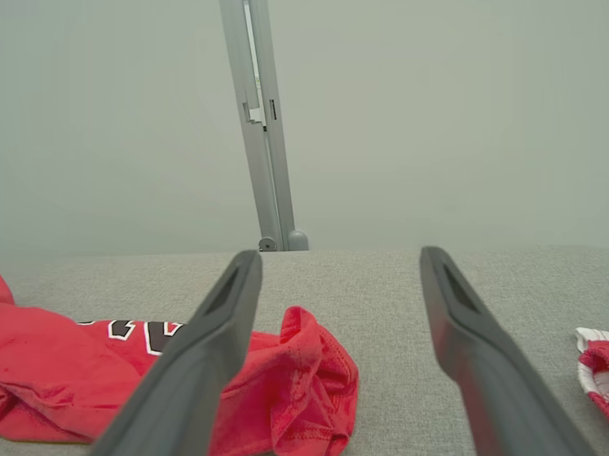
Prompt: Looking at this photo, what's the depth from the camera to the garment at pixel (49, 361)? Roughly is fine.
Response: Roughly 285 mm.

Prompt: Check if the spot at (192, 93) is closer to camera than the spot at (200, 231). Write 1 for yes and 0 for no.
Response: 1

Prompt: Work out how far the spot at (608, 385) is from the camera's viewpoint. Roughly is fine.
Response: Roughly 243 mm.

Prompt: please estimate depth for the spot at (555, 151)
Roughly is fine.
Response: Roughly 682 mm.

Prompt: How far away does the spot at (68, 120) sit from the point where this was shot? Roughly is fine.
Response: Roughly 773 mm.

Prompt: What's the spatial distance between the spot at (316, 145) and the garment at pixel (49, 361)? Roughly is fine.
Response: Roughly 559 mm.

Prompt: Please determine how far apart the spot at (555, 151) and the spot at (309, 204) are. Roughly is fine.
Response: Roughly 456 mm.

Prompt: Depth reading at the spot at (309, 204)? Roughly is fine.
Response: Roughly 799 mm.

